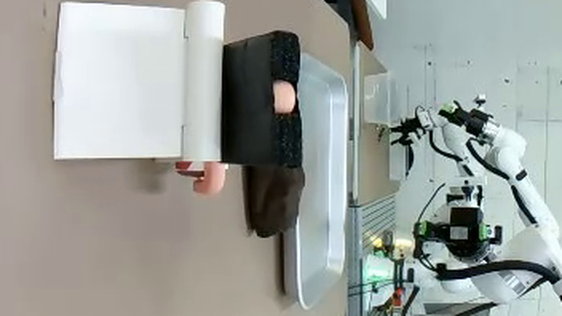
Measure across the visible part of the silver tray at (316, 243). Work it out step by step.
Physical span ≈ 37.5 cm
Opposite edges: (312, 305), (321, 65)
Span in pixels = √((321 − 312)² + (305 − 65)²) = 240 px
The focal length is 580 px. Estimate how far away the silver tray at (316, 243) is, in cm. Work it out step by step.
Distance from the camera = focal length × physical span ÷ span in pixels = 580 × 37.5 ÷ 240 = 90.6 cm
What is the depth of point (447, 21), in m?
3.78
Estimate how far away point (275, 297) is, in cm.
75.8
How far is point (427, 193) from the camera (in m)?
3.55
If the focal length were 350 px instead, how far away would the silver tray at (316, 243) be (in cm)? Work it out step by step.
Distance from the camera = focal length × physical span ÷ span in pixels = 350 × 37.5 ÷ 240 = 54.7 cm
